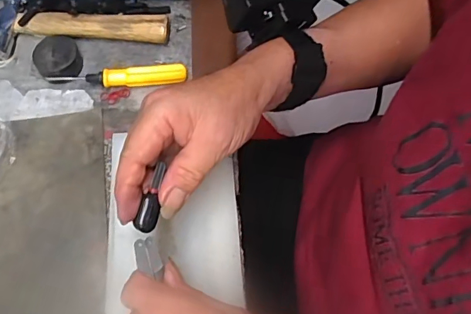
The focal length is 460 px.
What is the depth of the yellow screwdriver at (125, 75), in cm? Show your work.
Edges: (50, 82), (188, 70)
Actual size across the line of sight ≈ 11.7 cm
Size in the image = sqrt((188 - 50)^2 + (82 - 70)^2) = 139 px
Distance = focal length * actual size / size in the image = 460 * 11.7 / 139 = 38.7 cm
